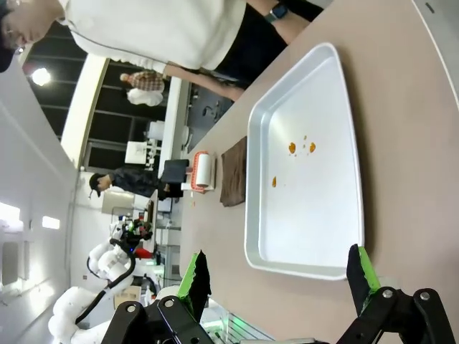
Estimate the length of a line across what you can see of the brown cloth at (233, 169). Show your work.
True size ~ 16.4 cm
Endpoints: (232, 206), (234, 145)
Size in pixels = sqrt((234 - 232)**2 + (206 - 145)**2) = 61 px
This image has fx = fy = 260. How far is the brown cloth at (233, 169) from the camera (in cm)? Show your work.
Depth = focal length * true size / size in pixels = 260 * 16.4 / 61 = 69.9 cm
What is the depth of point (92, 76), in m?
5.36
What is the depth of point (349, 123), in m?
0.30
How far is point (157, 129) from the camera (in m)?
5.36
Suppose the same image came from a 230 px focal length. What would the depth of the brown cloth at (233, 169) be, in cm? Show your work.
Depth = focal length * true size / size in pixels = 230 * 16.4 / 61 = 61.8 cm
